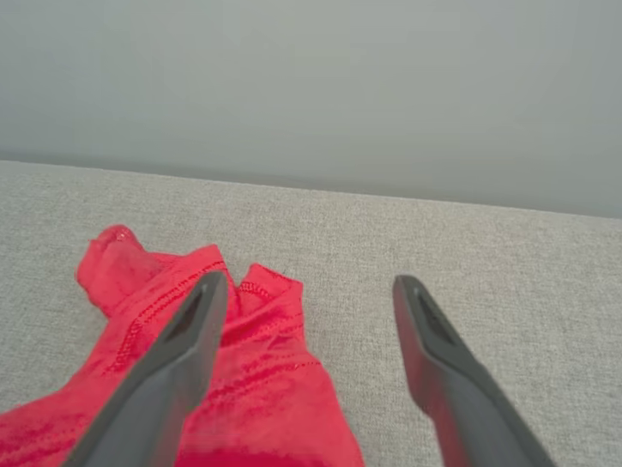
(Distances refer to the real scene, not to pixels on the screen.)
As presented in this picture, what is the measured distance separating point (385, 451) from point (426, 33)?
34.4cm

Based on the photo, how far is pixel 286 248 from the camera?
25.5cm

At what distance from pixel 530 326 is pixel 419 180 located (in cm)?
30.7

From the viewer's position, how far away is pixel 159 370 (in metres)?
0.075

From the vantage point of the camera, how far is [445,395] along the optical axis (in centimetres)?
7.4

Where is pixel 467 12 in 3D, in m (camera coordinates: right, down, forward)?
(0.131, -0.186, 0.362)

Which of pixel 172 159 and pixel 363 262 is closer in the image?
pixel 363 262

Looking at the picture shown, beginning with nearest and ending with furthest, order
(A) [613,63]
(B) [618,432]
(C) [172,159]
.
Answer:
1. (B) [618,432]
2. (A) [613,63]
3. (C) [172,159]

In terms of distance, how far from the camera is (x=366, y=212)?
0.285 meters

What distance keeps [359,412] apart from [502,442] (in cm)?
13.6

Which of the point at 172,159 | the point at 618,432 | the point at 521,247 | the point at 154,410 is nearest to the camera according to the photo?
the point at 154,410

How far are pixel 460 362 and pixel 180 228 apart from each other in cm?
21.6

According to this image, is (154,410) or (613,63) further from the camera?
(613,63)

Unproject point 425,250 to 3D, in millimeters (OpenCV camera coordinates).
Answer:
(70, 10, 260)

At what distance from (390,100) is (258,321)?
330mm

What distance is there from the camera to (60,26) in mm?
421

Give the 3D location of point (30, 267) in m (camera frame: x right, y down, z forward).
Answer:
(-0.162, 0.019, 0.233)

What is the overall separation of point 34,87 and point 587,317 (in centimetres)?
58.7

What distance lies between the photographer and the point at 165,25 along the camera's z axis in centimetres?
40.7

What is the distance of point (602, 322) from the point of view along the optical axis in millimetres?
231

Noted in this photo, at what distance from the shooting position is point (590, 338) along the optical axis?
8.76 inches

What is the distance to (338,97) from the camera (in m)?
0.442

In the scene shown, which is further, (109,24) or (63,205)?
(109,24)
